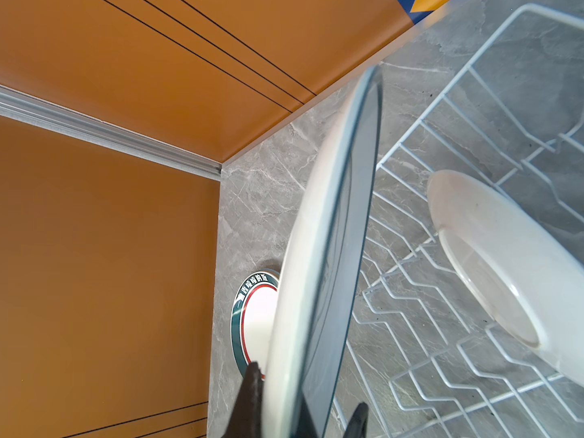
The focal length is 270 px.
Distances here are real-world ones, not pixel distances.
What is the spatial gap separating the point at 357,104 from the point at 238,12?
17.20 inches

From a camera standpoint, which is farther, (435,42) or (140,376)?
(140,376)

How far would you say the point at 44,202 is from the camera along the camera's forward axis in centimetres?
54.9

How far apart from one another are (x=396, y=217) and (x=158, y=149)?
2.118 feet

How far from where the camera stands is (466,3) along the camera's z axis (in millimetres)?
374

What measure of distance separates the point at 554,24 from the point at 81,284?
852 mm

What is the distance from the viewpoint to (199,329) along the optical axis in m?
0.74

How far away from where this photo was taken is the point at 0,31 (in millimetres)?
408

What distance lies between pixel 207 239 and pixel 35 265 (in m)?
0.40

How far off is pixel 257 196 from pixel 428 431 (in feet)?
1.61

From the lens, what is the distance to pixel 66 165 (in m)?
0.59

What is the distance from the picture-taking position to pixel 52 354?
516mm

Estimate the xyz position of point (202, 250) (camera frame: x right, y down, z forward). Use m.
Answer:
(-0.271, 0.087, 0.787)

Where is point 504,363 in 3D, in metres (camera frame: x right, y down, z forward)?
(0.207, 0.133, 0.286)

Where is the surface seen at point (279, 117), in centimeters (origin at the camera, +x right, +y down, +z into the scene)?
(-3.4, -22.8, 65.4)

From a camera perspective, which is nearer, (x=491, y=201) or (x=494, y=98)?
(x=491, y=201)

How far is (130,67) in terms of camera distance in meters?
0.49

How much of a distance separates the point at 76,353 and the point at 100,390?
0.312 ft

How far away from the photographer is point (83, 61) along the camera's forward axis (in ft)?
1.55

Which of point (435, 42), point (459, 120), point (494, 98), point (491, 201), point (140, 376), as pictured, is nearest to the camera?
point (491, 201)

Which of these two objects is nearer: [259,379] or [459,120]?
[259,379]

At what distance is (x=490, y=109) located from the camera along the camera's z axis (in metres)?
0.33

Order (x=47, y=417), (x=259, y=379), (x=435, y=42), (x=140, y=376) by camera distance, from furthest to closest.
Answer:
1. (x=140, y=376)
2. (x=47, y=417)
3. (x=435, y=42)
4. (x=259, y=379)
